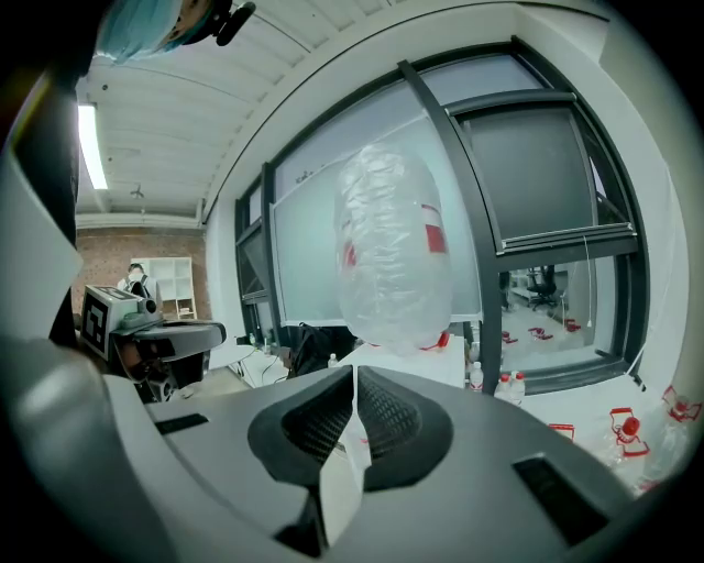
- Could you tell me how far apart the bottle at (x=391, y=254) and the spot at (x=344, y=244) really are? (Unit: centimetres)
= 12.5
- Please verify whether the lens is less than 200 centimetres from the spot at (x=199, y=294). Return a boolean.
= false
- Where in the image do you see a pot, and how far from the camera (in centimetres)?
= not found
